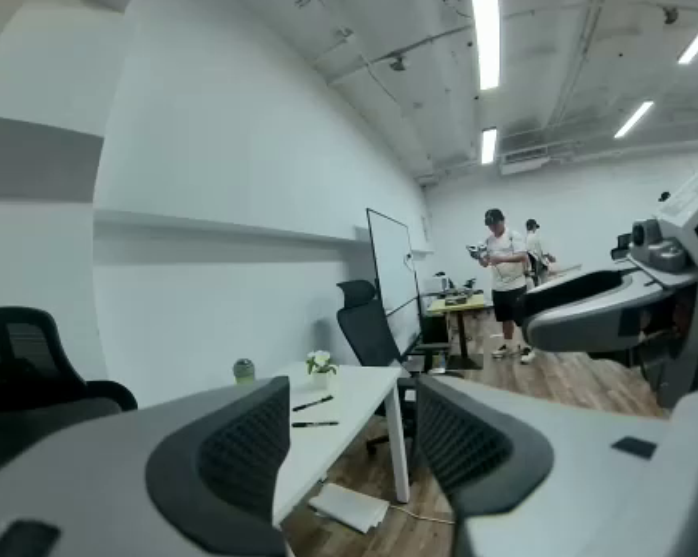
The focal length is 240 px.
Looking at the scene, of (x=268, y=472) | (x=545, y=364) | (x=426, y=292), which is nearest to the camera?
(x=268, y=472)

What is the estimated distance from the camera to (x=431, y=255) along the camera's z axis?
5.093 m

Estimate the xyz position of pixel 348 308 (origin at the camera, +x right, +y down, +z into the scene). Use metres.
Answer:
(-0.005, 0.184, 1.490)

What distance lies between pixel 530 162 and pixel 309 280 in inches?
202.01

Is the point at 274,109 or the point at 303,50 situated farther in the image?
the point at 303,50

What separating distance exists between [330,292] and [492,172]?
16.026ft

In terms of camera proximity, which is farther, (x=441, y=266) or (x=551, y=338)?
(x=441, y=266)

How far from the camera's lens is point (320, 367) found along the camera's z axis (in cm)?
92.6

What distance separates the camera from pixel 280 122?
1.305 meters

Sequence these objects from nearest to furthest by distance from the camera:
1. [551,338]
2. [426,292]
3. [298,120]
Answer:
[551,338] → [298,120] → [426,292]

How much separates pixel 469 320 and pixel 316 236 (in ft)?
12.681

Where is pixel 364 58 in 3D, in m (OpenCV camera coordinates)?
(0.123, -1.899, 1.608)

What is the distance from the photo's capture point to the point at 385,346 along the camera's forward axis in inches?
62.40

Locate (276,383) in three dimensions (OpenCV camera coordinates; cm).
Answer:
(-2.9, 4.2, 9.1)

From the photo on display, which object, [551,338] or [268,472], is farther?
[551,338]

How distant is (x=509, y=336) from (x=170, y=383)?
122.41 inches

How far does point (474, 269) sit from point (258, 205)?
4.816 metres

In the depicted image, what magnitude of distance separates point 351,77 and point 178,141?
208.2 centimetres

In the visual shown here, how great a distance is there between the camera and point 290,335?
1405mm

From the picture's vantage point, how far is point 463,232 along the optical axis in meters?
4.867

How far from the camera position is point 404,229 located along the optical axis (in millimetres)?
2824

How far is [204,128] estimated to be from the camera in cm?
84.2

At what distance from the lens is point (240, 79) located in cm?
102.2
